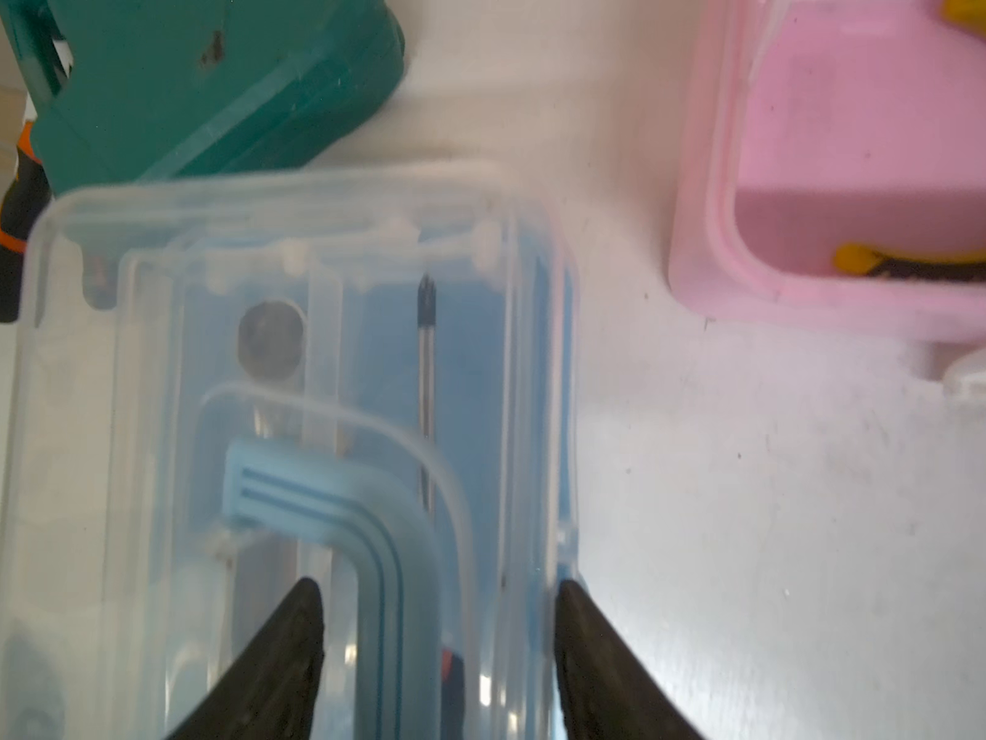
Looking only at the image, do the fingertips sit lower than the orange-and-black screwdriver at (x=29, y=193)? Yes.
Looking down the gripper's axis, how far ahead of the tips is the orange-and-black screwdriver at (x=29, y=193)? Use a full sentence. Counting only the direction the gripper points, the orange-and-black screwdriver at (x=29, y=193) is ahead of the jaw tips by 0.21 m.
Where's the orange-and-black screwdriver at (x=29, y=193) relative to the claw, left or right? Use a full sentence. Measured against the claw, the orange-and-black screwdriver at (x=29, y=193) lies left.
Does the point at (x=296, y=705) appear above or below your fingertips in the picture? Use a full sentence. The point at (x=296, y=705) appears below the fingertips in the picture.
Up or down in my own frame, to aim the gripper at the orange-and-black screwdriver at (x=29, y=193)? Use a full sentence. To aim directly at the orange-and-black screwdriver at (x=29, y=193), the end effector must shift, in its own frame, up.
